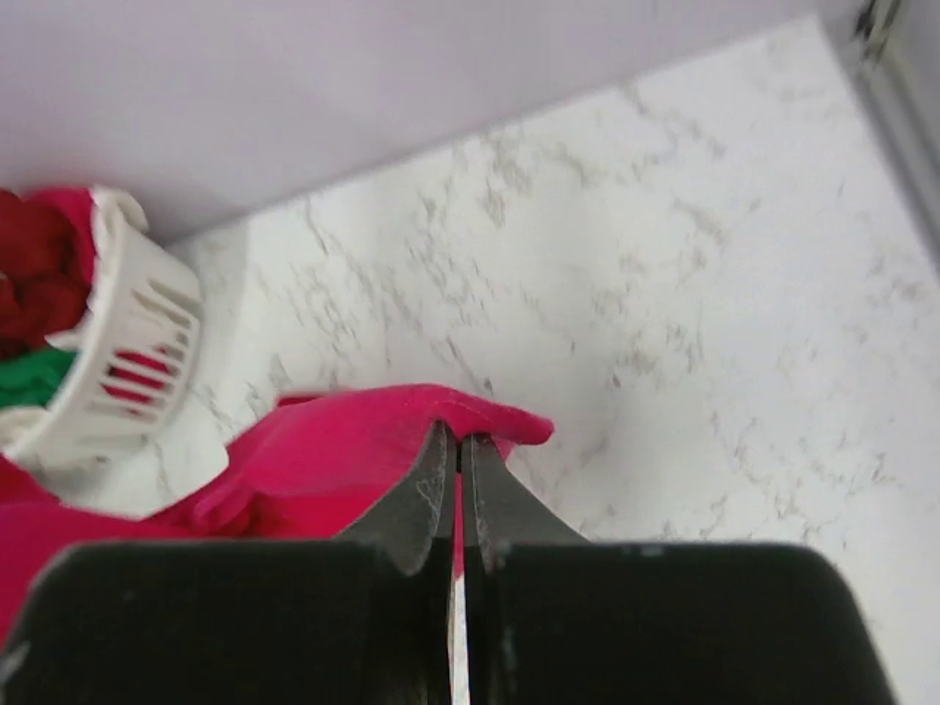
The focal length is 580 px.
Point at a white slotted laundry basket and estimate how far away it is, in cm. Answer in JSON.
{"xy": [122, 388], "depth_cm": 64.6}
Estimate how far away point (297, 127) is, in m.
0.665
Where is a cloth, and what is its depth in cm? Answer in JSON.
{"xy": [31, 378], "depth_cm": 63.0}
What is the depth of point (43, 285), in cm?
67.9
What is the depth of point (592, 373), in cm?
55.8
